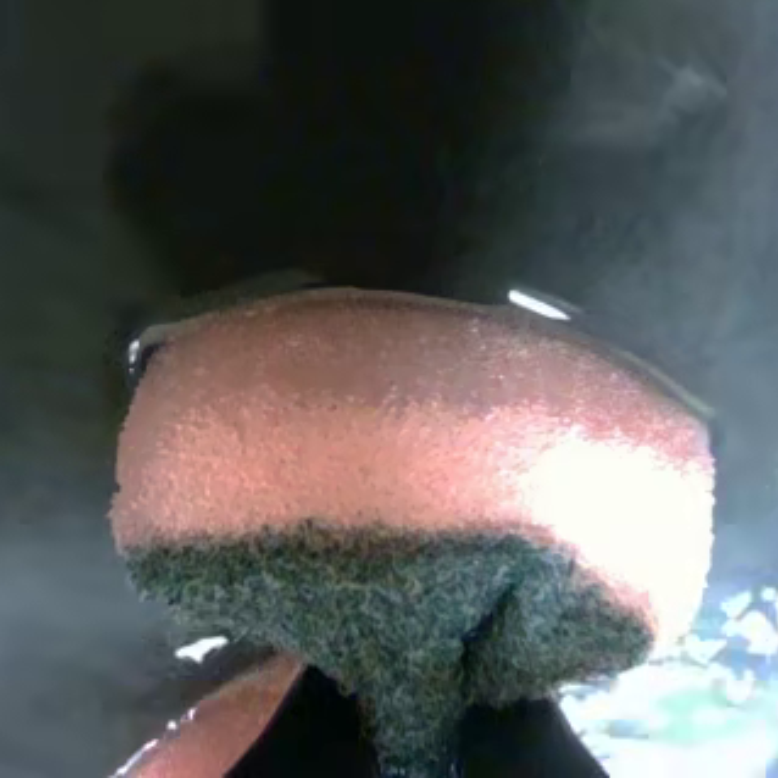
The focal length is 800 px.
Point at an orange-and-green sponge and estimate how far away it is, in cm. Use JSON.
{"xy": [415, 474], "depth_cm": 6.7}
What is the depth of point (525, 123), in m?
0.07
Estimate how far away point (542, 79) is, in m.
0.07
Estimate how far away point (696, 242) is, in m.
0.08
